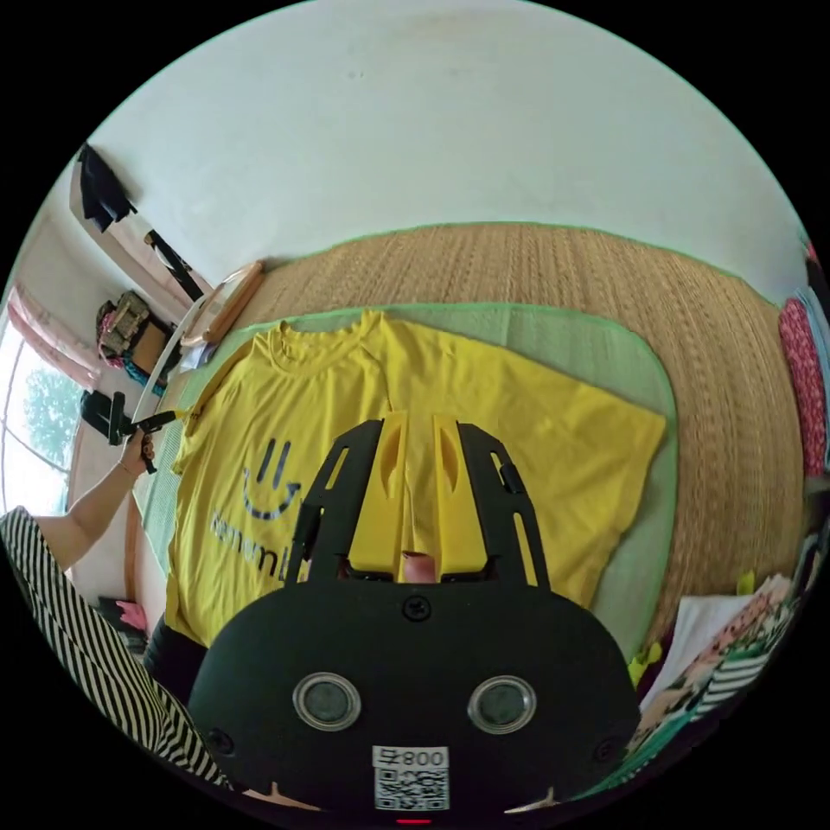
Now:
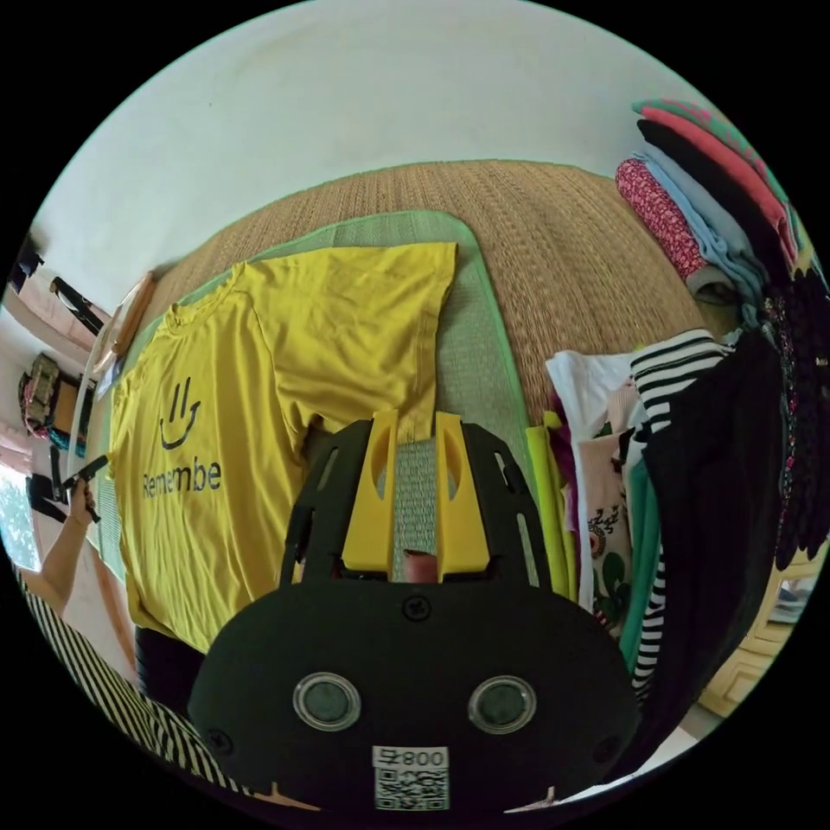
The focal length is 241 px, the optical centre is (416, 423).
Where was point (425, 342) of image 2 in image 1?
[599, 562]
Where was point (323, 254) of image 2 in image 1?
[494, 357]
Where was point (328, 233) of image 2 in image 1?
[499, 318]
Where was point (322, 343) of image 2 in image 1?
hidden
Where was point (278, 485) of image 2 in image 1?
hidden
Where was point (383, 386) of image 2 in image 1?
hidden
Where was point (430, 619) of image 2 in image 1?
on the gripper
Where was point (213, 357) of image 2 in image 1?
[328, 439]
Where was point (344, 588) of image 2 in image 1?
on the gripper
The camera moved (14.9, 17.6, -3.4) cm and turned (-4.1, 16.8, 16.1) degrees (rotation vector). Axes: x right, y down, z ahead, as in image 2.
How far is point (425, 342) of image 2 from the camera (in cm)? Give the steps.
Same point in image 1: (599, 562)
Lens distortion: too large to triangulate
Depth ≈ 28.5 cm
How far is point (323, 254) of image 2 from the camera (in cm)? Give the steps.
Same point in image 1: (494, 357)
Lens distortion: too large to triangulate
Depth ≈ 35.8 cm
